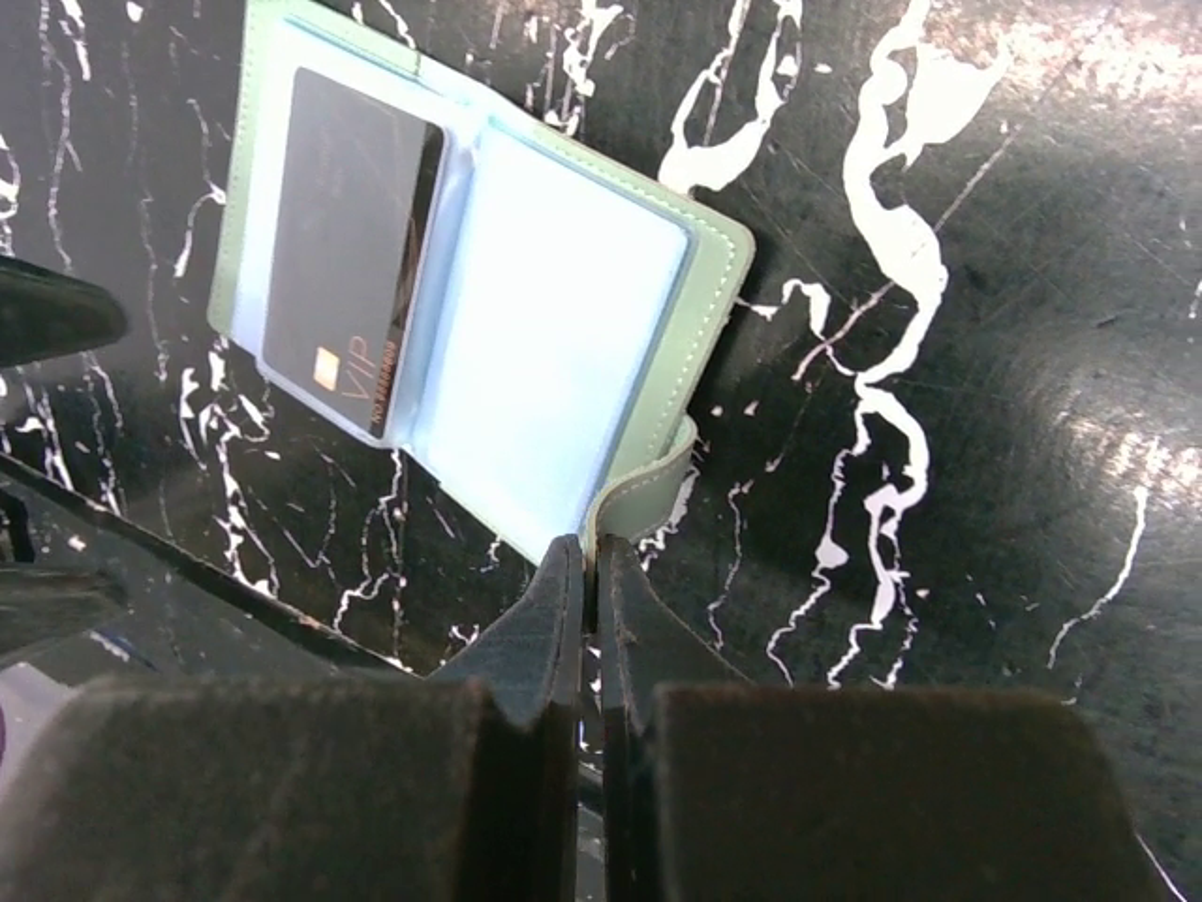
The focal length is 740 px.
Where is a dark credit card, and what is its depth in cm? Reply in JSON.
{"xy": [361, 158], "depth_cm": 18.5}
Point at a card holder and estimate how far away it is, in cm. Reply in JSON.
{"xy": [481, 295], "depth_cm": 18.3}
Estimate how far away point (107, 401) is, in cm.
29.6
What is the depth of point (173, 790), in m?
0.030
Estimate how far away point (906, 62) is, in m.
0.136
